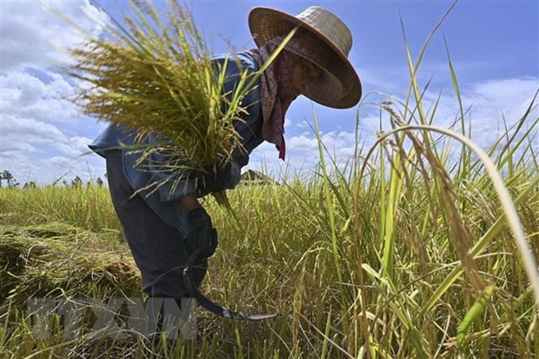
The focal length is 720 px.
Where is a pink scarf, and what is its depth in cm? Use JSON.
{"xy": [276, 92], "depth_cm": 216.9}
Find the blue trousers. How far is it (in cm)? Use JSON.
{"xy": [149, 237], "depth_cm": 221.3}
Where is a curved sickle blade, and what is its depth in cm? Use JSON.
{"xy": [212, 304], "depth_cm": 197.4}
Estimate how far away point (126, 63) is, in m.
1.577
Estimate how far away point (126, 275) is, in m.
2.616
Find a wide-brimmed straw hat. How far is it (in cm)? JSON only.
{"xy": [315, 49], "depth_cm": 223.6}
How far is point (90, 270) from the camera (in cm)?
252.8
